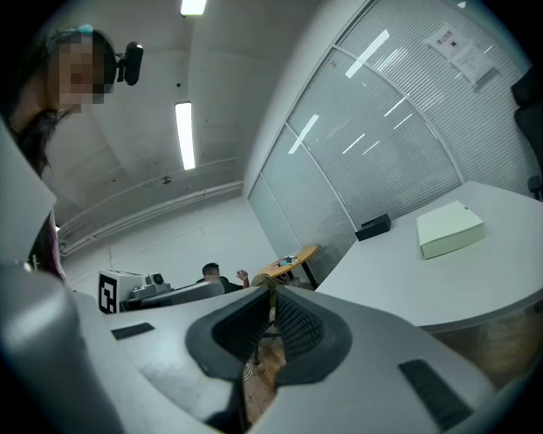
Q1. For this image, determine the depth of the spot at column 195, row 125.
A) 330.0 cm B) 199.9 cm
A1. B

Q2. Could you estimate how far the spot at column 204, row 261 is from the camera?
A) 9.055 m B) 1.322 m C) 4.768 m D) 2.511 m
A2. D

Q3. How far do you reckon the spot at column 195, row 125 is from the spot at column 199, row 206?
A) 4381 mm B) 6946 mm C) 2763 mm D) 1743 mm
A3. D

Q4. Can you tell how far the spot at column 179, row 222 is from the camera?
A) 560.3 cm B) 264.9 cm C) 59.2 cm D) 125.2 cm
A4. B

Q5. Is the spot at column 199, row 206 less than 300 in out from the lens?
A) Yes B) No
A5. A

